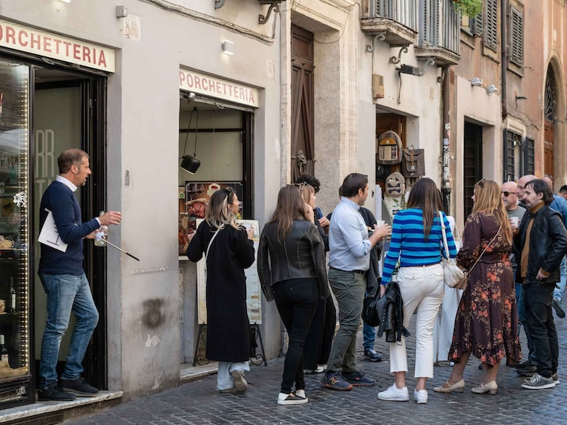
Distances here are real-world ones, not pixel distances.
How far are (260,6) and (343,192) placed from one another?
2899mm

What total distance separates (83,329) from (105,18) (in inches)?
96.1

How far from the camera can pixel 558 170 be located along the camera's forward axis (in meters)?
27.5

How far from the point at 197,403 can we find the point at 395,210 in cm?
762

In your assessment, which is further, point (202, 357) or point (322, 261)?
point (202, 357)

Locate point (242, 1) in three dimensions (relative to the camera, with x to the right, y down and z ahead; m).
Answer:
(-0.41, -2.12, 10.08)

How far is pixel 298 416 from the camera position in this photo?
7484 millimetres

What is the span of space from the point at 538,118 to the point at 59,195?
18979 mm

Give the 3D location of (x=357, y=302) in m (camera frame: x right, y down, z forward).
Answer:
(0.64, 0.78, 8.72)

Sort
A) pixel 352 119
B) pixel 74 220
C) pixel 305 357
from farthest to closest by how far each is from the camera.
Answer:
pixel 352 119 > pixel 305 357 > pixel 74 220

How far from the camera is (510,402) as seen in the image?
8148 millimetres

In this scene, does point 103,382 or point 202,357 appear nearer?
point 103,382

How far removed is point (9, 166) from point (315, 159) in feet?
20.2

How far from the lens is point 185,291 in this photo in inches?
387

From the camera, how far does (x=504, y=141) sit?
2100 cm

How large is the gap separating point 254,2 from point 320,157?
3.02 meters

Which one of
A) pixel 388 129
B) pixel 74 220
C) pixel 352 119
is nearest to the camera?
pixel 74 220

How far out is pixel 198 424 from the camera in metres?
7.22

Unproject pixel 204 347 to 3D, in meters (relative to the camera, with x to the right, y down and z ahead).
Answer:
(-0.78, 1.33, 9.93)

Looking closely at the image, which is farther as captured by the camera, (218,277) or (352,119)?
(352,119)

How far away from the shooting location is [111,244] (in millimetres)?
7890

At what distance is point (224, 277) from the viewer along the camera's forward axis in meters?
8.35

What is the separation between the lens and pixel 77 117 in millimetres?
8250
